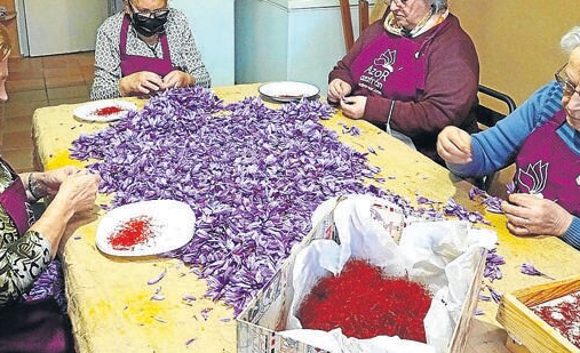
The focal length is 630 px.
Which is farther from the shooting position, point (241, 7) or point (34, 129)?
point (241, 7)

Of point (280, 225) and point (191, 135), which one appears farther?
point (191, 135)

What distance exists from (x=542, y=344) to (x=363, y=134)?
4.13 ft

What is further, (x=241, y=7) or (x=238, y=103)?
(x=241, y=7)

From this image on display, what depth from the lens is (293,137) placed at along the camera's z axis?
2.10 m

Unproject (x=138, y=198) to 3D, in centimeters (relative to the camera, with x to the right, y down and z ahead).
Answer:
(-42, 6, 172)

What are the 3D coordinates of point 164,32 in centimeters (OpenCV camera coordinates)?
(-58, -67, 287)

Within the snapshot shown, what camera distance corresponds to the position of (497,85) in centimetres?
331

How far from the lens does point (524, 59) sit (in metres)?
3.09

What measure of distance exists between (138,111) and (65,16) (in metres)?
4.73

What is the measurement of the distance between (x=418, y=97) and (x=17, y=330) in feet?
5.50

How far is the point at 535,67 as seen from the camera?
3.02 m

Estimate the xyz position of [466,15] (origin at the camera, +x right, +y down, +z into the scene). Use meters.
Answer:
(0.99, -0.90, 3.48)

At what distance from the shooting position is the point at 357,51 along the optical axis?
2783mm

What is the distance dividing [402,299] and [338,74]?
1771 millimetres

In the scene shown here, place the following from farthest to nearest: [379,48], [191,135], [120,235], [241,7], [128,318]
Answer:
1. [241,7]
2. [379,48]
3. [191,135]
4. [120,235]
5. [128,318]

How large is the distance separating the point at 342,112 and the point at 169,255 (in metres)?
1.19

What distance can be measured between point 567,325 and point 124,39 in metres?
2.28

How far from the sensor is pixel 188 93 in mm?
2467

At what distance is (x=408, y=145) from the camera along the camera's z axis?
2.38 meters

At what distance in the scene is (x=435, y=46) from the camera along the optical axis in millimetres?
2452

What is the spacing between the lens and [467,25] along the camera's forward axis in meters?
3.49

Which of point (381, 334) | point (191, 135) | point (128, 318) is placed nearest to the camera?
point (381, 334)
